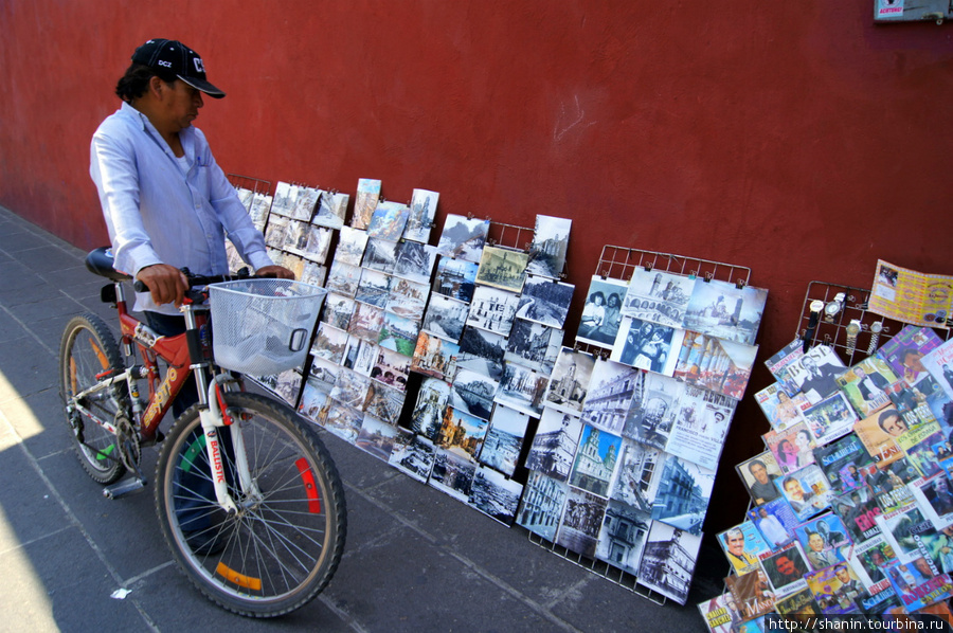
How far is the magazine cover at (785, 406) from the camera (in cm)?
218.4
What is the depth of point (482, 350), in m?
2.928
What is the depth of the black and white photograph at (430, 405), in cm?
307.2
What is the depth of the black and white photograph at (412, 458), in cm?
309.9
